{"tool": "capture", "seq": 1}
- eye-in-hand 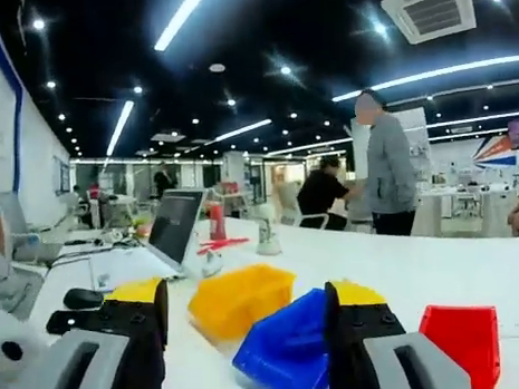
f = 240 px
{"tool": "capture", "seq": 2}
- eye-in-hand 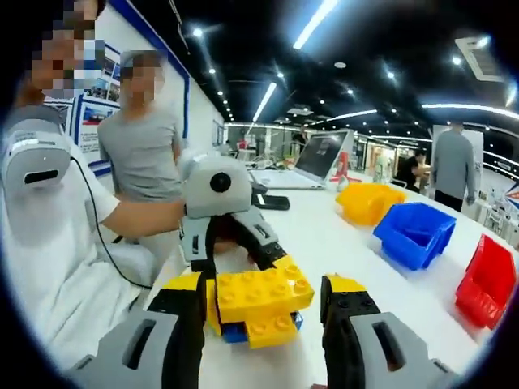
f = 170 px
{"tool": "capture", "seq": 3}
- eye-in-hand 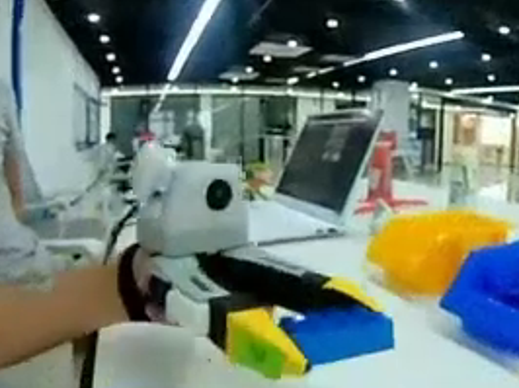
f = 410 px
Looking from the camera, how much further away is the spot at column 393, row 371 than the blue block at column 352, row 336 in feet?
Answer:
0.3
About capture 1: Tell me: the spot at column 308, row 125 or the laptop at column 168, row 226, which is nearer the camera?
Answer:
laptop at column 168, row 226
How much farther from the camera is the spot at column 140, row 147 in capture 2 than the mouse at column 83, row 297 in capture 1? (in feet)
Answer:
0.7
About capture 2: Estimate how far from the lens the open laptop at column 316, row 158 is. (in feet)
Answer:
2.4
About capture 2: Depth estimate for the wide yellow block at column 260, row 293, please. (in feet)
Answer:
0.3
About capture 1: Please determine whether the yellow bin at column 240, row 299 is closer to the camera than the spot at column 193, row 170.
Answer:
yes
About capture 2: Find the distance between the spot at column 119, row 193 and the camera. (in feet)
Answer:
2.0
